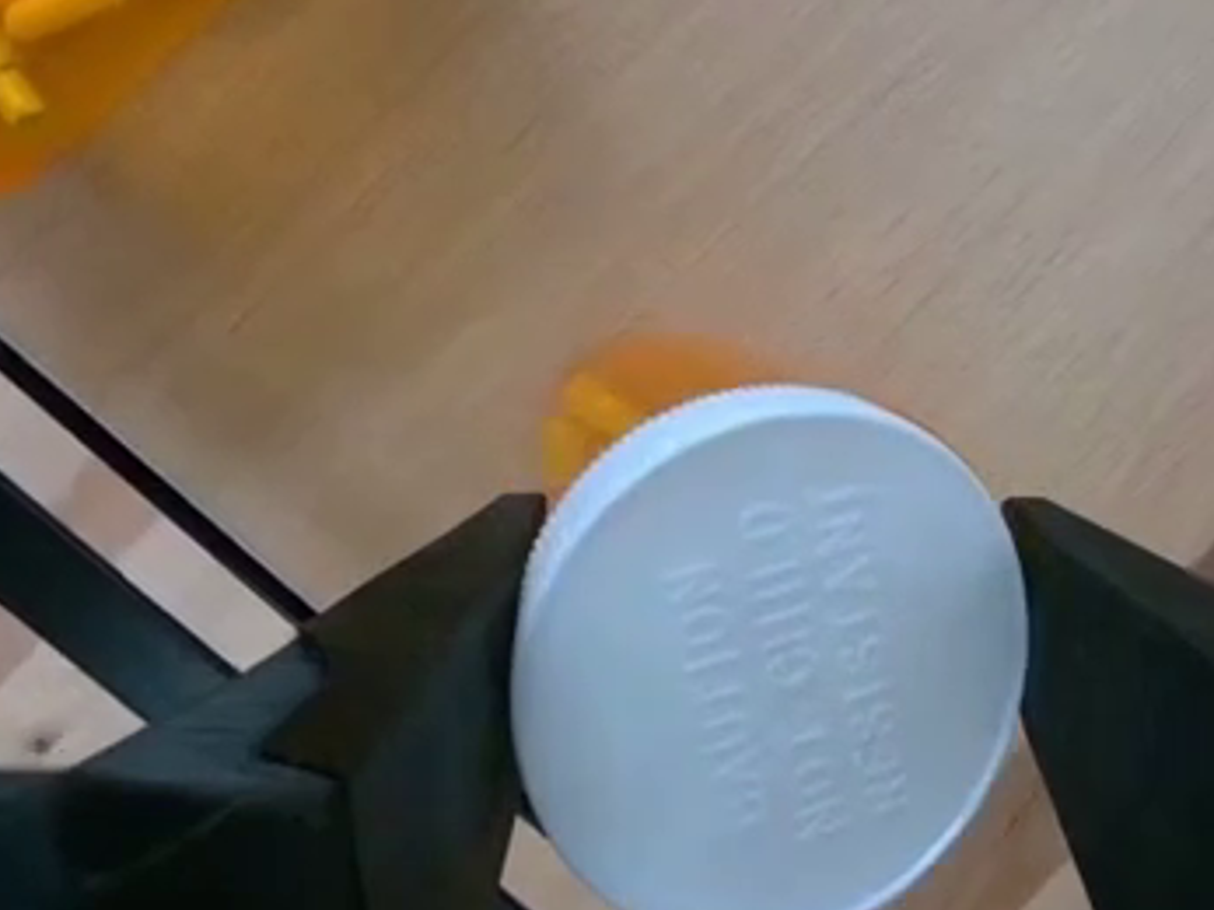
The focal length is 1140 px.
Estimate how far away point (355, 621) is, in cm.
7.7
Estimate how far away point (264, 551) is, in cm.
15.7
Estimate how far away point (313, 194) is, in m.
0.151
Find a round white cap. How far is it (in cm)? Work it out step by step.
Pixel: (771, 603)
Edge pixels: (521, 634), (1020, 699)
Apparent span = sqrt((1020 - 521)**2 + (699 - 634)**2) = 503 px
True span ~ 4.4 cm
Depth = focal length * true span / apparent span = 1140 * 4.4 / 503 = 10.0 cm
